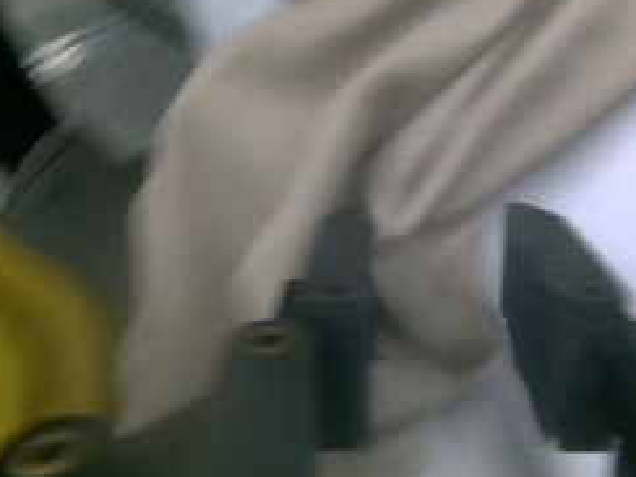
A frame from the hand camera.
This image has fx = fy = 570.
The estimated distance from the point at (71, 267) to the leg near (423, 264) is 16.3 cm.
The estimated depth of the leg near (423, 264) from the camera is 10.7 cm.
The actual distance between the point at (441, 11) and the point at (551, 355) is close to 9.5 cm.
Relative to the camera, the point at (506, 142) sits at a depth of 11.3 cm.
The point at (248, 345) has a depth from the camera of 6.9 cm.
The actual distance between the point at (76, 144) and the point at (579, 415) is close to 24.7 cm.
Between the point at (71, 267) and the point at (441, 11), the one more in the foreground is the point at (441, 11).
